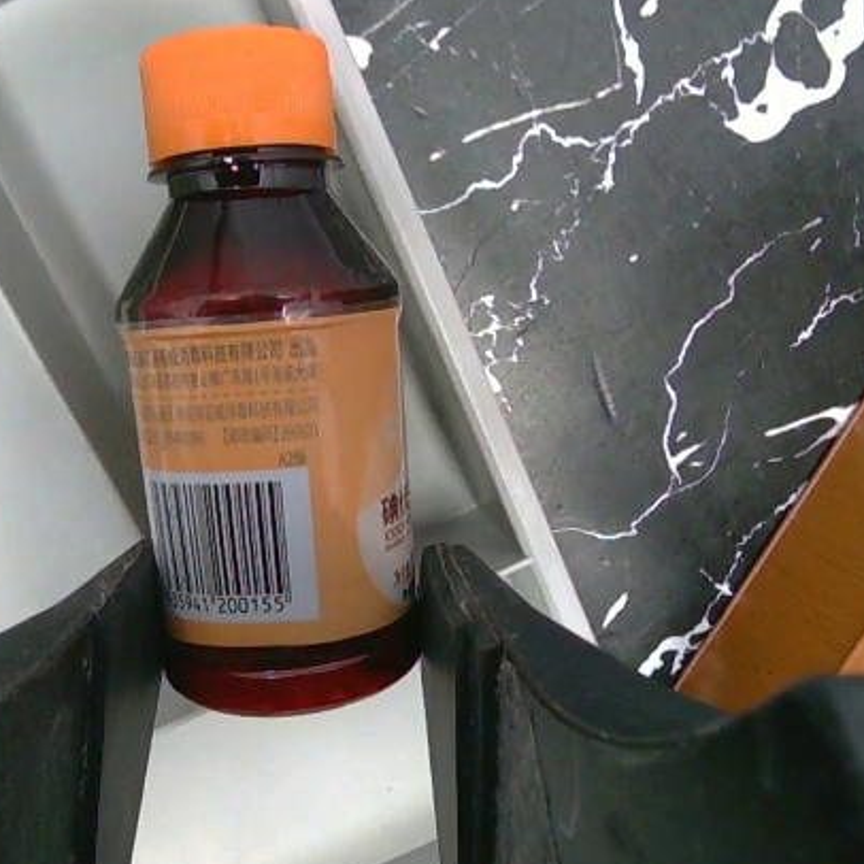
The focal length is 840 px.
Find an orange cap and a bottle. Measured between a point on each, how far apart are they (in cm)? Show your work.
Orange cap: pixel (241, 86), depth ~ 11.3 cm
Bottle: pixel (260, 303), depth ~ 11.2 cm
Difference across the image ~ 3.0 cm
Depth difference = 11.3 - 11.2 = 0.1 cm
Straight-line distance = sqrt(difference across the image**2 + depth difference**2) = sqrt(3.0**2 + 0.1**2) = 3.0 cm
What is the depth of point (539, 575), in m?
0.166
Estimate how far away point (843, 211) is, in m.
0.189
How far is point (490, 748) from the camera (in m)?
0.085
